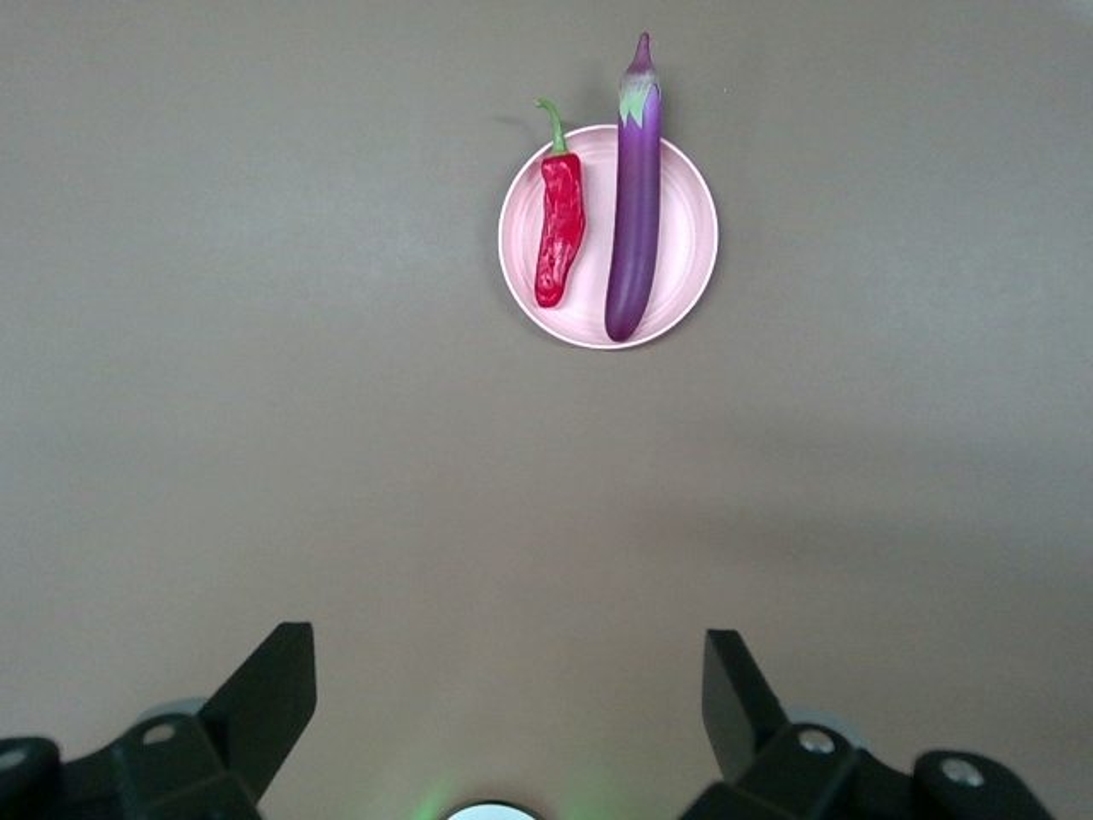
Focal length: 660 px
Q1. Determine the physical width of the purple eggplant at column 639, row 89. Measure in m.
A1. I'd put it at 0.037 metres.

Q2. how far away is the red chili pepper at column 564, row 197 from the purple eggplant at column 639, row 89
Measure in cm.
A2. They're about 10.5 centimetres apart.

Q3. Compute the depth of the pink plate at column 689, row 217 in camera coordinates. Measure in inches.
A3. Around 23.9 inches.

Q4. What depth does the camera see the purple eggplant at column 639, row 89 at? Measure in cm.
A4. Looks like 54.3 centimetres.

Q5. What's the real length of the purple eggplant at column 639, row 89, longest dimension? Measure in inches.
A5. 10.1 inches or so.

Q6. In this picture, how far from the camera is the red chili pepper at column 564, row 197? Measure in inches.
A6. Roughly 22.9 inches from the viewpoint.

